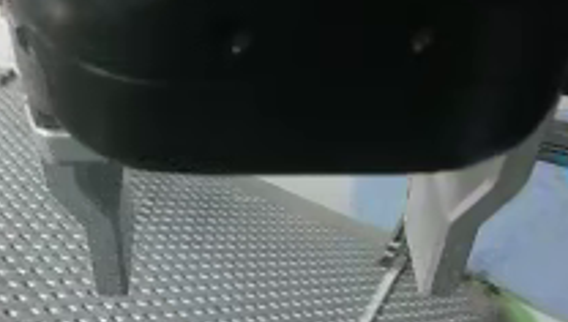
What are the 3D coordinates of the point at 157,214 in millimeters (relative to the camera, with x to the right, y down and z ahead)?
(-109, 45, 705)

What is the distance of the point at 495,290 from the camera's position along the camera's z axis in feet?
3.023

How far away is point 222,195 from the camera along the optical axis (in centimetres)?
81.8

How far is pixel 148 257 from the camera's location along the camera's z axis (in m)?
0.620

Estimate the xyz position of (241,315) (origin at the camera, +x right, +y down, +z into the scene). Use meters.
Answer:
(-0.031, 0.113, 0.602)

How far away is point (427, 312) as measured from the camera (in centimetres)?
77.0

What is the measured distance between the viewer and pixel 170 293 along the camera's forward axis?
58.3 cm

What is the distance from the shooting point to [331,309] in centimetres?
68.0

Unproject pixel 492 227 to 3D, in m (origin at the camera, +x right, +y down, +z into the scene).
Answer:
(0.289, 0.094, 1.182)

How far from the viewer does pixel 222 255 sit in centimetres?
68.4

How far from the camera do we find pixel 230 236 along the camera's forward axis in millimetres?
734

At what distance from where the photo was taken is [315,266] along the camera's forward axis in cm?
75.3
